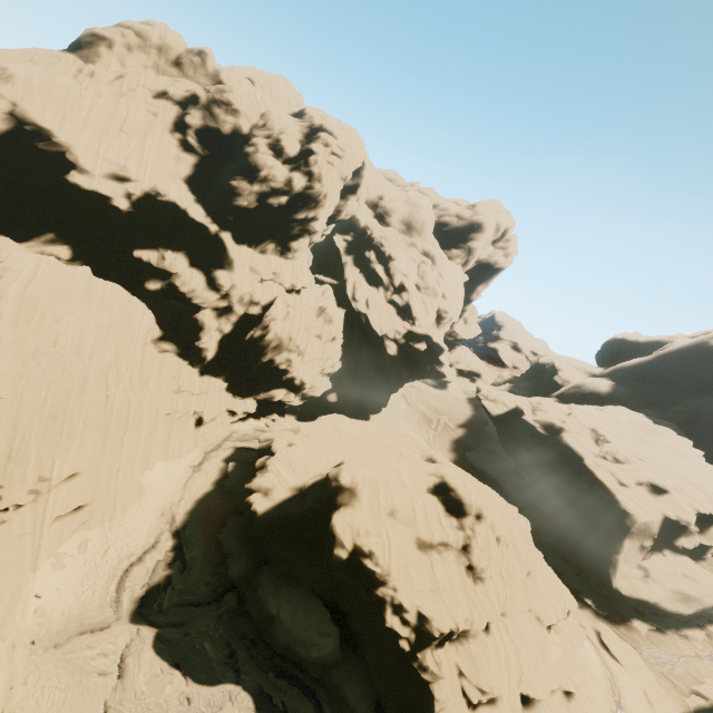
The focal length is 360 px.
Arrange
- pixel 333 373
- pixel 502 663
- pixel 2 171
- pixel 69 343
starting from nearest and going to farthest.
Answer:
pixel 502 663 → pixel 69 343 → pixel 2 171 → pixel 333 373

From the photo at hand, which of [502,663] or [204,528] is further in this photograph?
[204,528]

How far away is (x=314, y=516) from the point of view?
24125 mm

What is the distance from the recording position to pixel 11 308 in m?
24.6

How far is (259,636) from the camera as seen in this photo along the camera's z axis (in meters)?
22.3

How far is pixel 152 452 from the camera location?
31203 millimetres

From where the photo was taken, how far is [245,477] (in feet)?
111

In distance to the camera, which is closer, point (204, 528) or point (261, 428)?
point (204, 528)

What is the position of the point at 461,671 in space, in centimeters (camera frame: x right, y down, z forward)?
(608, 1818, 2059)

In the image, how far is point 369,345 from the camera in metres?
59.2

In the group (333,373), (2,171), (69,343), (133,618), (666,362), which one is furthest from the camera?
(666,362)

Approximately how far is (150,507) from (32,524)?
8328mm

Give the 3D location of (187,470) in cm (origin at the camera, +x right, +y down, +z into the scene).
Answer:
(-1583, 1071, 3344)

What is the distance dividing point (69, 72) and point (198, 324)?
95.4ft

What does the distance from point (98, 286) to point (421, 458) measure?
111ft

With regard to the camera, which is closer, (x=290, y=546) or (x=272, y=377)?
(x=290, y=546)

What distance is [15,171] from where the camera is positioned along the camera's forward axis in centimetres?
3372

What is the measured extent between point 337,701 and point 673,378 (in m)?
81.5

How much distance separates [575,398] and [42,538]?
83.8m

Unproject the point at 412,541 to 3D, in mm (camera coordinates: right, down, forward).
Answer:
(3511, 11577, 22250)

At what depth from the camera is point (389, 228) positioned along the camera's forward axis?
224 feet

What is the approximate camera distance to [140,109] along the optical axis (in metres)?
38.9

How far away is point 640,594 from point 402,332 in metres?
41.6
